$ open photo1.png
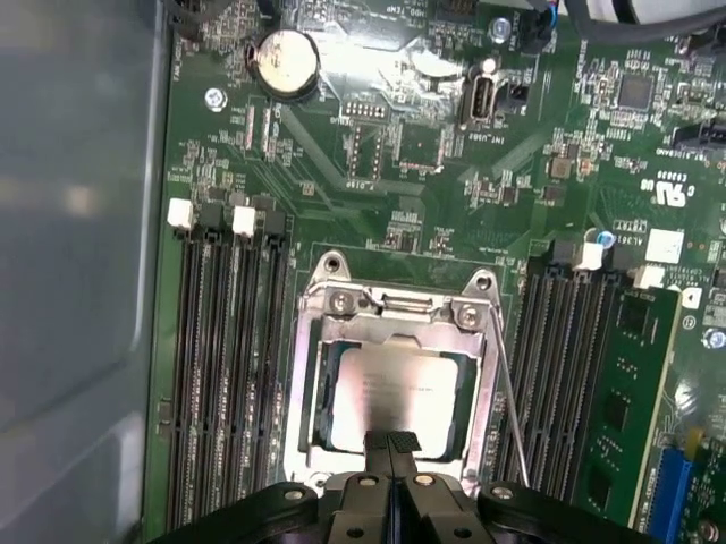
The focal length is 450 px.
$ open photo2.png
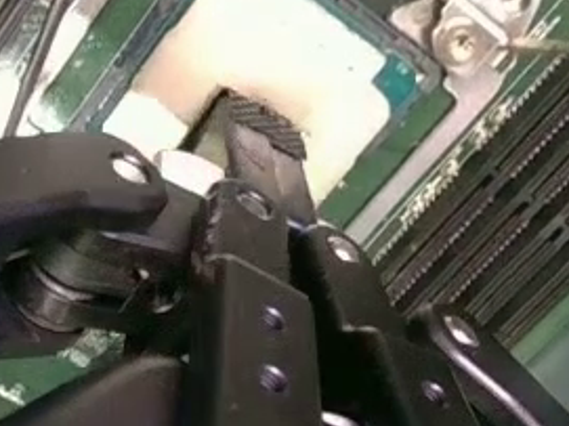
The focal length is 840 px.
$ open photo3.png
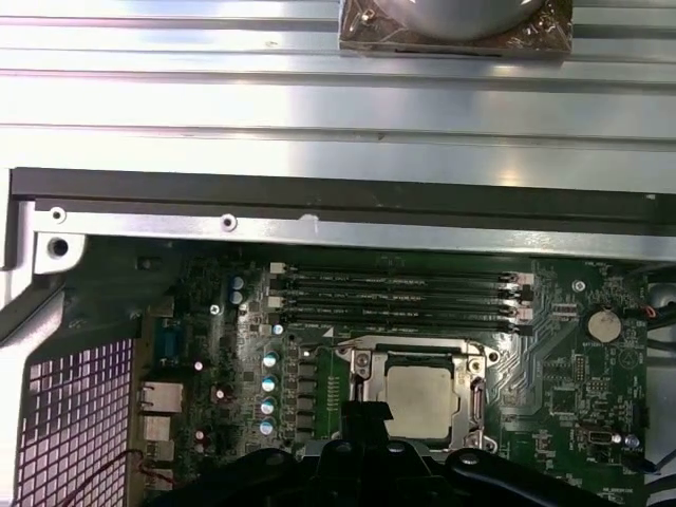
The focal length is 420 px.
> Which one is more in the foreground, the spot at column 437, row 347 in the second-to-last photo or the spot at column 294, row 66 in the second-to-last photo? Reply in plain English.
Of the spot at column 437, row 347 in the second-to-last photo and the spot at column 294, row 66 in the second-to-last photo, the camera is closer to the spot at column 437, row 347 in the second-to-last photo.
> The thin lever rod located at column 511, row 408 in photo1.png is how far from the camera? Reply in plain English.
The thin lever rod located at column 511, row 408 in photo1.png sits 17 cm from the camera.
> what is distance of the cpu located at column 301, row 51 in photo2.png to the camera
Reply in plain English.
From the lens, the cpu located at column 301, row 51 in photo2.png is about 15 cm away.
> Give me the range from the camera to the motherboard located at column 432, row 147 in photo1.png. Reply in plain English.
The motherboard located at column 432, row 147 in photo1.png lies at roughly 16 cm from the camera.
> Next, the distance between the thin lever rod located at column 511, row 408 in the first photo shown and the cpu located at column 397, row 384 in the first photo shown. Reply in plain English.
The cpu located at column 397, row 384 in the first photo shown lies at a distance from the thin lever rod located at column 511, row 408 in the first photo shown of about 5 cm.
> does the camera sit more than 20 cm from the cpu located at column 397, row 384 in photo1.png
nope
